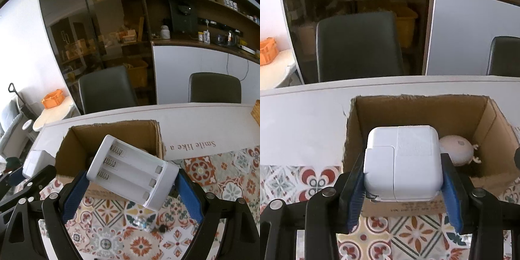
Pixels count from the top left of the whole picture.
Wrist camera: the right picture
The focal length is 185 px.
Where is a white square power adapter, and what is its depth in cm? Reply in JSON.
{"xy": [403, 162], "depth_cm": 9.6}
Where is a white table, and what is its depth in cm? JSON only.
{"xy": [294, 123], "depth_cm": 42.5}
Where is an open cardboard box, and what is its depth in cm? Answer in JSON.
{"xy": [496, 123], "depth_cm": 27.7}
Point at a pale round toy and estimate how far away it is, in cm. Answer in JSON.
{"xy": [458, 149], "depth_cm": 31.0}
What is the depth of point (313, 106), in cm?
47.3
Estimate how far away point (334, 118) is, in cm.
44.7
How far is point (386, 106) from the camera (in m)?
0.288
